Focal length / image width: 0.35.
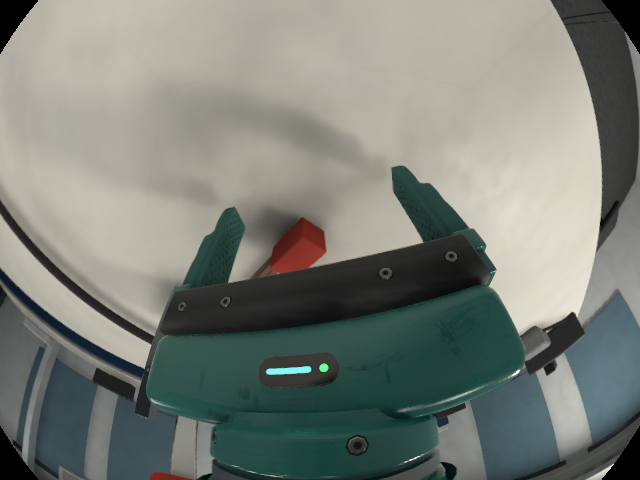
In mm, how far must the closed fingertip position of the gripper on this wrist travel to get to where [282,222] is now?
52

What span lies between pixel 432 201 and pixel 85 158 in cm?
29.6

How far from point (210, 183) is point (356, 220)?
0.128 metres

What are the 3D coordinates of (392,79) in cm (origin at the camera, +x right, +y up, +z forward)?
(4.9, 10.9, 11.8)

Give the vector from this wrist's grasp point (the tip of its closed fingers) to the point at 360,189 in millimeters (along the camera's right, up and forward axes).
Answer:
(37, 12, 24)

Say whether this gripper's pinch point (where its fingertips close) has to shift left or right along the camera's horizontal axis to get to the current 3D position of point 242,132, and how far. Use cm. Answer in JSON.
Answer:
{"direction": "left", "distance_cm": 5.0}

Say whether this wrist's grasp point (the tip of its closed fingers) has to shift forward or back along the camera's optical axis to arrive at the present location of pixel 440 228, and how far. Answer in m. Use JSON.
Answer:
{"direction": "back", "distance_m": 0.065}

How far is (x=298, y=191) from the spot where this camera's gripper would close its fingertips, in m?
0.028

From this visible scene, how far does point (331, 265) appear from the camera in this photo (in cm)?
6.7

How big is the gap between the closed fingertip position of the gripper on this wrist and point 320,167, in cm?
2.8

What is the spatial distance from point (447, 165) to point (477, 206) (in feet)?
0.221

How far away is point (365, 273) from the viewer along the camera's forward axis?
2.43 inches

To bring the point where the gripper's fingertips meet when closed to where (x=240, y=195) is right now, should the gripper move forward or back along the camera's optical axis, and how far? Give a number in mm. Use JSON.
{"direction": "forward", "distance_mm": 21}

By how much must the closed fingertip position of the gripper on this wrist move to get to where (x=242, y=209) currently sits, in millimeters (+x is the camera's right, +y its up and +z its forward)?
(-61, -3, 30)

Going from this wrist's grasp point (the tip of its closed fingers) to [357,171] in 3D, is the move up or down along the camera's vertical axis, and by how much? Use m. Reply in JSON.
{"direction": "up", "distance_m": 0.023}

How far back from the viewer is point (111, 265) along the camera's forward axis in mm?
216

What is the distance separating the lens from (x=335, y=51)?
4.18 inches

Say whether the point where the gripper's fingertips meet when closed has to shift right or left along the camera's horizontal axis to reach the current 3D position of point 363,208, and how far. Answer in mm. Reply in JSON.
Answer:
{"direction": "right", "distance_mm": 42}

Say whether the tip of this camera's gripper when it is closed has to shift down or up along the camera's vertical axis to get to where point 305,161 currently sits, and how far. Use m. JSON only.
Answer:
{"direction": "up", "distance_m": 0.029}

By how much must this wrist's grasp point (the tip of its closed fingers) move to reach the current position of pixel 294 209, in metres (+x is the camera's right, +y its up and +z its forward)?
(-0.016, -0.004, 0.033)
